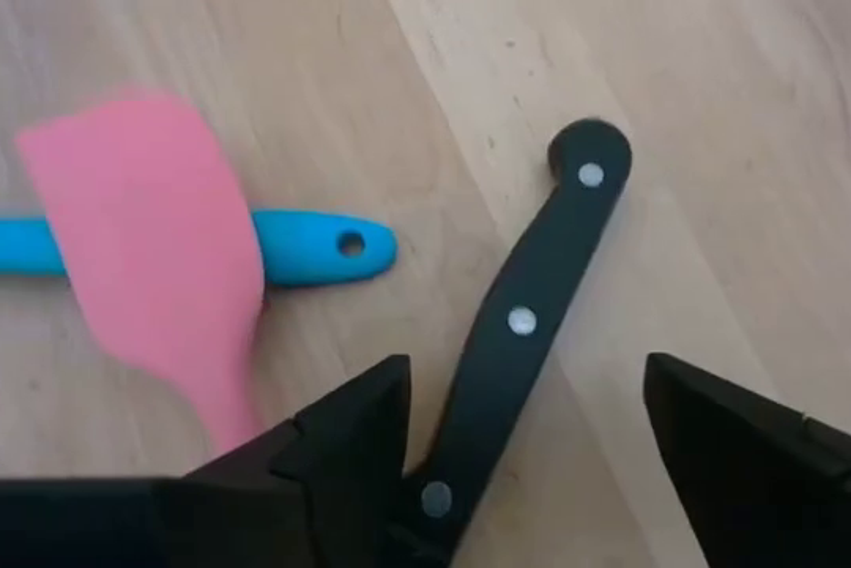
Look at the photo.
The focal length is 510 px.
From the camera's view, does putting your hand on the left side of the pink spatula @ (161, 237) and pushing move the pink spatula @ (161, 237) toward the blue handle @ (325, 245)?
yes
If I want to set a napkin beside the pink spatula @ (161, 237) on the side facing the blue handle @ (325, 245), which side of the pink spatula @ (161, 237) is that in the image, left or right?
right
